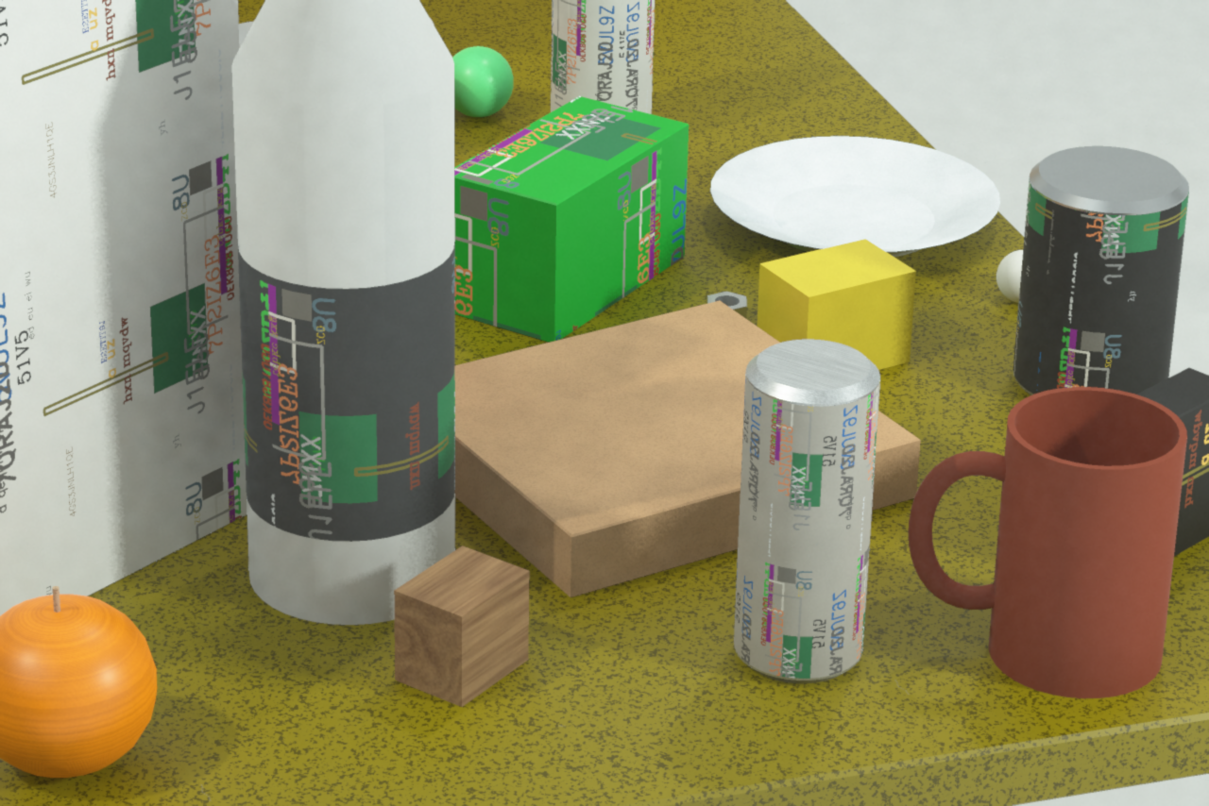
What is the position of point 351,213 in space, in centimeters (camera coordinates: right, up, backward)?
(-9.9, 7.4, -129.9)

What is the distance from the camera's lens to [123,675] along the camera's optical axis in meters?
1.25

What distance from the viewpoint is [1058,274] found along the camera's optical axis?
1.54 metres

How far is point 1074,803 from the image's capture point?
2.82 metres

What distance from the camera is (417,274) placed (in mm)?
1324

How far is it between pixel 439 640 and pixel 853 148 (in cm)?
57.8

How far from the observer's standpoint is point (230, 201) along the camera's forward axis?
1.39 m

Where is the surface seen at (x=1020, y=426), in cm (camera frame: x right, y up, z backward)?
(16.9, -0.9, -134.6)

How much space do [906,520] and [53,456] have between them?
1.242ft

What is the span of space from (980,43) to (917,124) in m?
0.30

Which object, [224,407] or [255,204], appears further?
[224,407]

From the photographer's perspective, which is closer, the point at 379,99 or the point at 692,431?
the point at 379,99

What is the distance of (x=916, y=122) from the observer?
13.670 feet

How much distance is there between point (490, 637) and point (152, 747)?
0.464 ft

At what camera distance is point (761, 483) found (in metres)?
1.31

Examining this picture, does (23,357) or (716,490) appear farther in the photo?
(716,490)

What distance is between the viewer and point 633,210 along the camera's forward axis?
5.432ft
